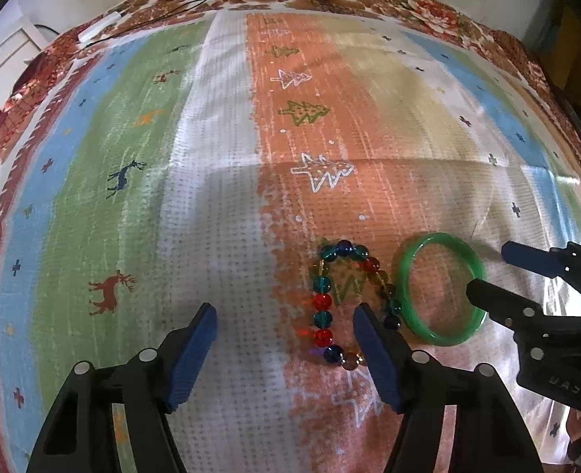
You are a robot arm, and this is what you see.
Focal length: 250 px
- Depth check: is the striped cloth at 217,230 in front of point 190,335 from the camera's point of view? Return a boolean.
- False
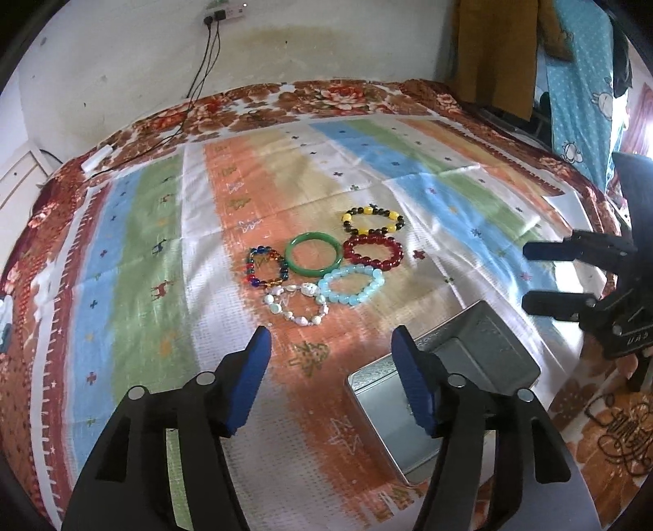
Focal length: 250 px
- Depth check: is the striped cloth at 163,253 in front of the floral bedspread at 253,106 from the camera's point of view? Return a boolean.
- True
